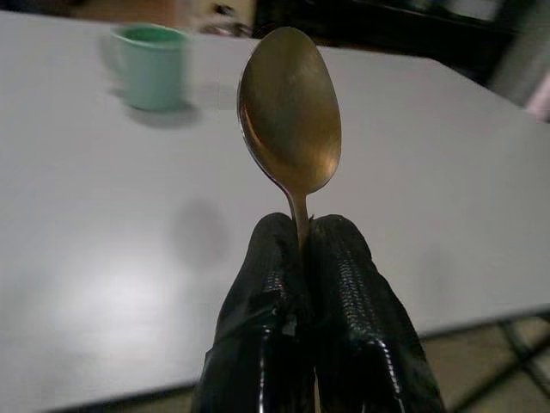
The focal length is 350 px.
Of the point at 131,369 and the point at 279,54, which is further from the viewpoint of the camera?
the point at 131,369

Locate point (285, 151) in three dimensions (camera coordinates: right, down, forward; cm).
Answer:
(0.3, -1.7, 11.6)

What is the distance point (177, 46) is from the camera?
0.378 meters

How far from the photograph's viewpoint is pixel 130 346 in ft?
0.642

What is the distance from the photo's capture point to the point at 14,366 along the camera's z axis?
180 mm

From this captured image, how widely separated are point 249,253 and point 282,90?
0.212 ft

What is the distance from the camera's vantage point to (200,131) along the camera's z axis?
0.392m

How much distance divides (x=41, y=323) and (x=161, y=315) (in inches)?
2.57

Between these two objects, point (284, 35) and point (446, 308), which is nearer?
point (284, 35)

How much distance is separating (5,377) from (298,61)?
0.206 m

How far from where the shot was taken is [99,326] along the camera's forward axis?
0.661ft

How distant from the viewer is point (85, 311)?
207 mm

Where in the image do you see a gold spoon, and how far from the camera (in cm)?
[290,113], 11.9 cm

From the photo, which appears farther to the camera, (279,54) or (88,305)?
(88,305)

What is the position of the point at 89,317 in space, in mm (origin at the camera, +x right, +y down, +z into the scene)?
(-111, 68, 205)

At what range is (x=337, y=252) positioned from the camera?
0.075m

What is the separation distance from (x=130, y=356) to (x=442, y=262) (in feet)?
0.812

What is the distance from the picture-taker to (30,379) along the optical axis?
0.176 m
